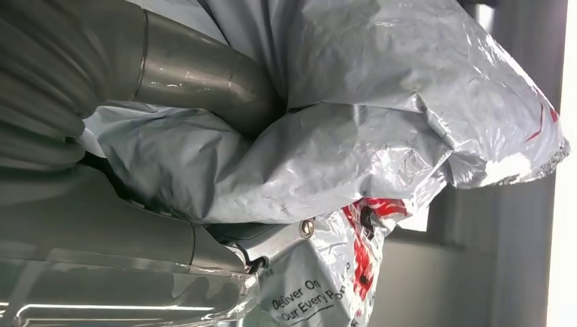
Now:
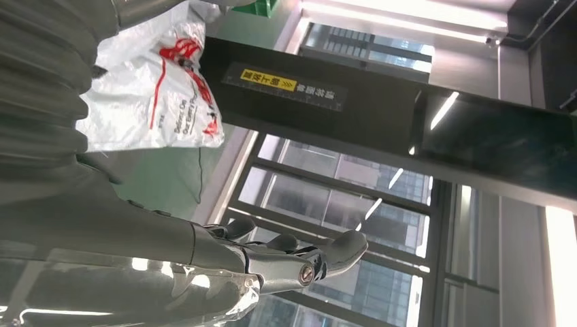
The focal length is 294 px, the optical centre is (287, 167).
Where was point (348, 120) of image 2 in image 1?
out of view
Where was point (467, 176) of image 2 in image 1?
out of view
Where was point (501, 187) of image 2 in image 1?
out of view
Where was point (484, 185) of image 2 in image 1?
out of view
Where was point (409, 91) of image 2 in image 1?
out of view
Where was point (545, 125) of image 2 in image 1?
out of view
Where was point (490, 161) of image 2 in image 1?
out of view
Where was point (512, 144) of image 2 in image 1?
out of view
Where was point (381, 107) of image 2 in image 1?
out of view
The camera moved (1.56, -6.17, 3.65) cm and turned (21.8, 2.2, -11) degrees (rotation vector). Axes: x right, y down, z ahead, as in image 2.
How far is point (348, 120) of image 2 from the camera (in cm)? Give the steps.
Match in image 1: out of view, so can't triangulate
Estimated depth ≈ 41.9 cm
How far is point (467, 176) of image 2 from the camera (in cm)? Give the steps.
Match in image 1: out of view, so can't triangulate
Estimated depth ≈ 38.2 cm
